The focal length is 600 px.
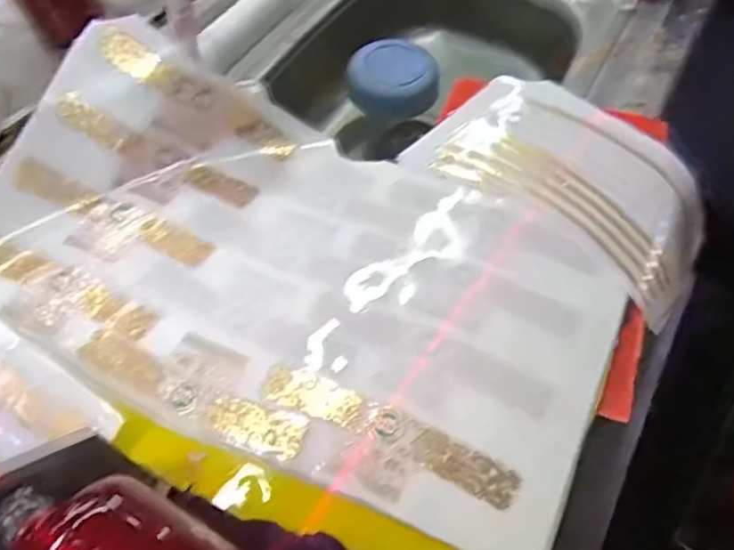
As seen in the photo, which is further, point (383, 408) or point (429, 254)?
point (429, 254)

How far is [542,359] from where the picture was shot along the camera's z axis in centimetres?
43.5

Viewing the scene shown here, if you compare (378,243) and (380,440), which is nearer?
(380,440)

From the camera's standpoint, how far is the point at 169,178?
1.849ft

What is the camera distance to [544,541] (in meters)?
0.37

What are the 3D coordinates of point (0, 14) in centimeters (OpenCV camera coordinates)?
(-39.6, -28.2, 67.2)

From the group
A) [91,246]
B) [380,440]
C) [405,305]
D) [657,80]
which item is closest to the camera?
[380,440]

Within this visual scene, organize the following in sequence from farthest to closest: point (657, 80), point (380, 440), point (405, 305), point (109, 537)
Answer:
point (657, 80), point (405, 305), point (380, 440), point (109, 537)

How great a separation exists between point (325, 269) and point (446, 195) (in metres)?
0.13

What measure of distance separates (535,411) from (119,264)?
35.5cm

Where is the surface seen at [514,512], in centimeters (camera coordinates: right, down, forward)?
(9.4, 15.1, 38.0)

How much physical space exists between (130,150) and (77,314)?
15.2 cm

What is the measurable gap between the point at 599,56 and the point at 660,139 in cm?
14.8

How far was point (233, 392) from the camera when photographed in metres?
0.44

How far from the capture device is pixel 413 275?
47.3 cm

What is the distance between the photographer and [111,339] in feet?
1.56

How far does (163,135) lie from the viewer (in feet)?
1.78

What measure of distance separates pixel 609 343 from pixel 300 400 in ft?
0.76

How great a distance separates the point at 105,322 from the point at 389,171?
0.27 metres

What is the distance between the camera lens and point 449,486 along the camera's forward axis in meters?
0.39

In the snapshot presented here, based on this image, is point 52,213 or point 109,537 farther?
point 52,213

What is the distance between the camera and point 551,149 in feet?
1.81

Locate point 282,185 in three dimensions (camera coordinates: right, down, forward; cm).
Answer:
(-7.5, -8.0, 54.7)
